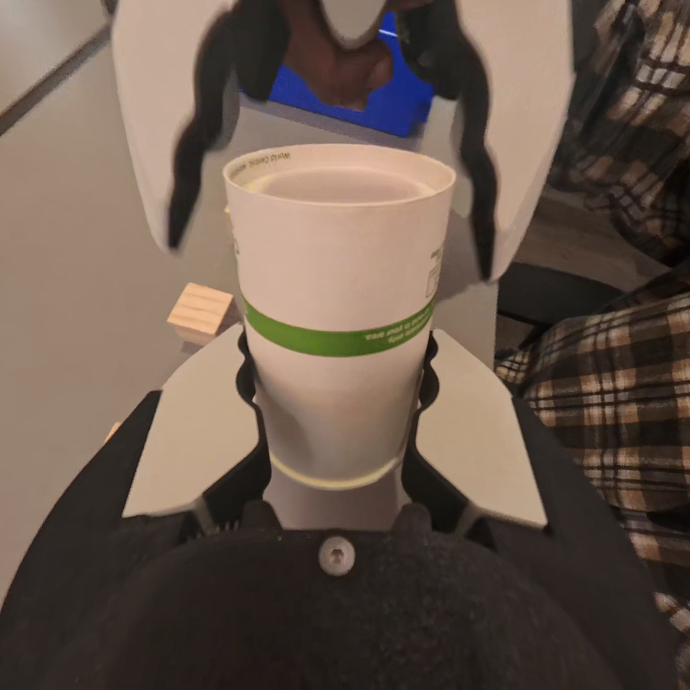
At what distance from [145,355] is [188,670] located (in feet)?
0.89

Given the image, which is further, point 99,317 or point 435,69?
point 99,317

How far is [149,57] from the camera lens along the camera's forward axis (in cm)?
7.7

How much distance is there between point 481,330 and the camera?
30.9 centimetres

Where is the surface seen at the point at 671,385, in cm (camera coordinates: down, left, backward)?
(3.4, -26.7, -25.1)

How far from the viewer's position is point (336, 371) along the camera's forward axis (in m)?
0.09

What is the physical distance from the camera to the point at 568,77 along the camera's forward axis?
0.266 feet

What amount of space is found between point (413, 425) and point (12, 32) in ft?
2.36

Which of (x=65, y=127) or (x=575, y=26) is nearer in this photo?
(x=575, y=26)

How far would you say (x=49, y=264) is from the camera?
28.0 cm

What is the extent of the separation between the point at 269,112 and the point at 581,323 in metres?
0.47

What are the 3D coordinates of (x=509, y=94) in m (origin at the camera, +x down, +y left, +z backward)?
(-0.067, -0.043, -0.082)

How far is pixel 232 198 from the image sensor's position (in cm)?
7.2

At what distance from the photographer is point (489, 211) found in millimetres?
95

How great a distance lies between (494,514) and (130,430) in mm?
85

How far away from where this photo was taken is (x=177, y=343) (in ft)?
0.87

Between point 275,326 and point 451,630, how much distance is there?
71 mm

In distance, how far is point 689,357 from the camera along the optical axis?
9.70 inches

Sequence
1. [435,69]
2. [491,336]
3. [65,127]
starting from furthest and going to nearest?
[65,127], [491,336], [435,69]

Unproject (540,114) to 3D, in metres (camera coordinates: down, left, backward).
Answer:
(-0.063, -0.053, -0.083)

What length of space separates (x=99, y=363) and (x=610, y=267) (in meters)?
1.89

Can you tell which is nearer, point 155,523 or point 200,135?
point 155,523

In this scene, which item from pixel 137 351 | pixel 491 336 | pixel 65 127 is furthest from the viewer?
pixel 65 127
